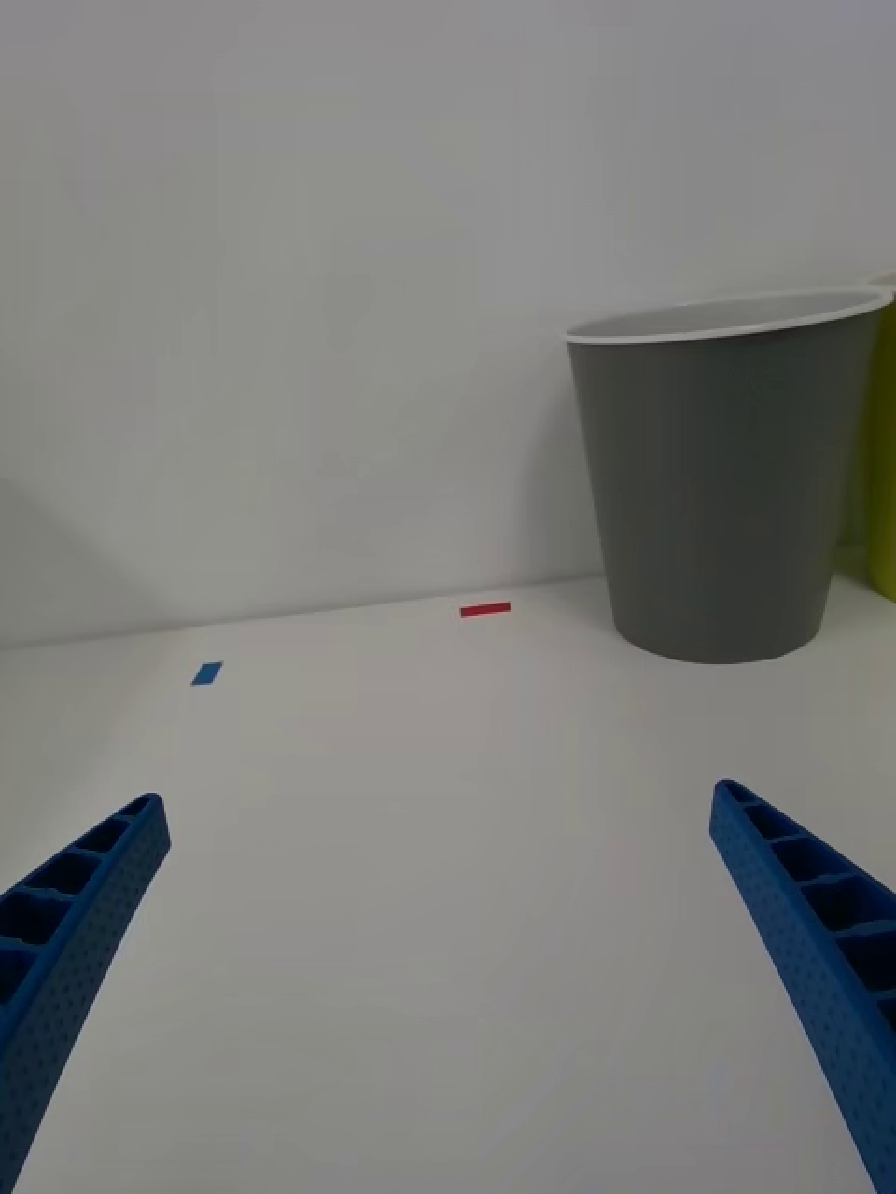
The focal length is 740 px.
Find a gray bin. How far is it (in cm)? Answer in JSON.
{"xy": [719, 471], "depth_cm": 45.1}
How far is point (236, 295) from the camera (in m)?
0.595
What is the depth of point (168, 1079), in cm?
28.7
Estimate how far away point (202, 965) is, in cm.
33.7
